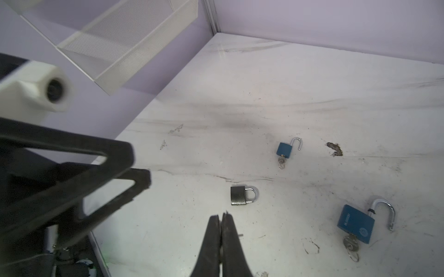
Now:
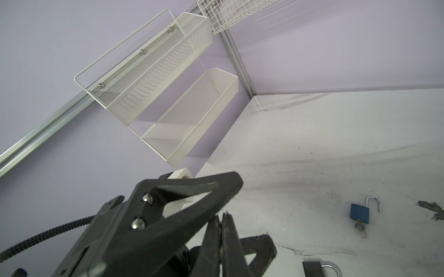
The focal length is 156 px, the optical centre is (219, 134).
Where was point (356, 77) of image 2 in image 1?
[316, 30]
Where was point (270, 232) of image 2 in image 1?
[208, 164]
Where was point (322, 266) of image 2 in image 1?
[246, 189]
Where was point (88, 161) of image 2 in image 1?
out of view
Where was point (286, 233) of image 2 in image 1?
[222, 166]
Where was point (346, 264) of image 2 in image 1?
[264, 187]
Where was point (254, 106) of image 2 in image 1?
[215, 44]
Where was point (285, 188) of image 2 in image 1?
[229, 128]
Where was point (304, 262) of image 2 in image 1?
[232, 187]
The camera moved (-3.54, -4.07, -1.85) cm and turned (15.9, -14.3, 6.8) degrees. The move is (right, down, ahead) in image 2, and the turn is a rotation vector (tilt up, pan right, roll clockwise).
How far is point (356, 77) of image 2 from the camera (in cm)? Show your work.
Match in image 1: (316, 30)
Lens distortion: small, but non-square pixels can throw off triangulation
Depth ≈ 45.2 cm
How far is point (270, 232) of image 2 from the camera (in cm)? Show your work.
Match in image 1: (208, 164)
Lens distortion: small, but non-square pixels can throw off triangulation
Depth ≈ 33.7 cm
